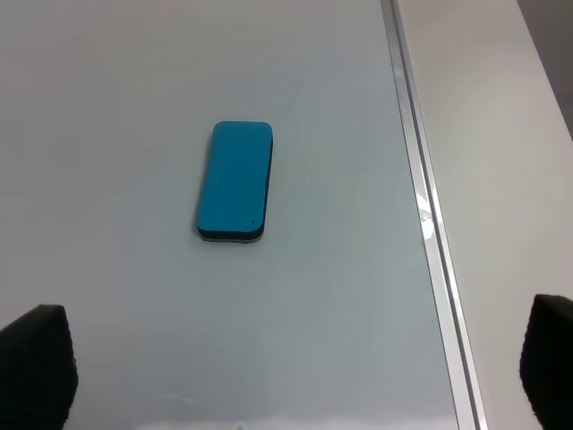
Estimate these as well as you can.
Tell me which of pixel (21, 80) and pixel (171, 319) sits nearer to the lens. Pixel (171, 319)
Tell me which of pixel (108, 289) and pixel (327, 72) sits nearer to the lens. Pixel (108, 289)
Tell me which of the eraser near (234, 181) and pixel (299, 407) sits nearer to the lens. Pixel (299, 407)
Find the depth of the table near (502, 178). 46.0 centimeters
